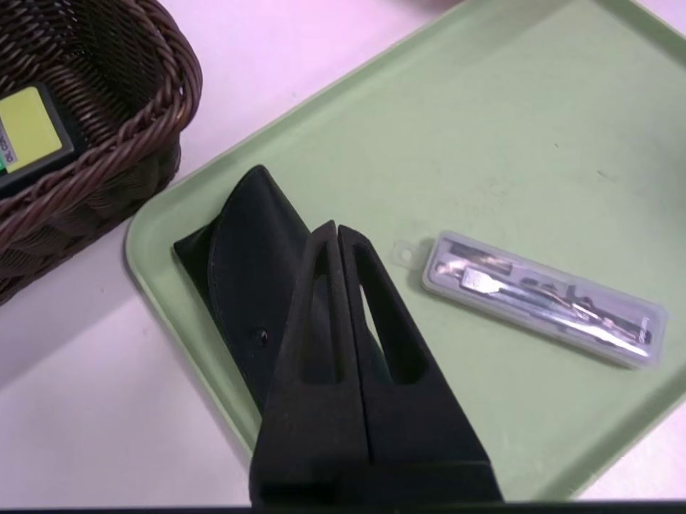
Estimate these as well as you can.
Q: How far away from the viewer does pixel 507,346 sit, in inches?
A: That's 10.5 in.
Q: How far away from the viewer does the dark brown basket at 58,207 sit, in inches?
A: That's 7.4 in.
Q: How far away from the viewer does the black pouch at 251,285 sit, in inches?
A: That's 9.3 in.
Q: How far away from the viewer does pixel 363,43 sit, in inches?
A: That's 13.3 in.
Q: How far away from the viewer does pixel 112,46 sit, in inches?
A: That's 10.6 in.
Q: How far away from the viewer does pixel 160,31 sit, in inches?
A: That's 8.2 in.
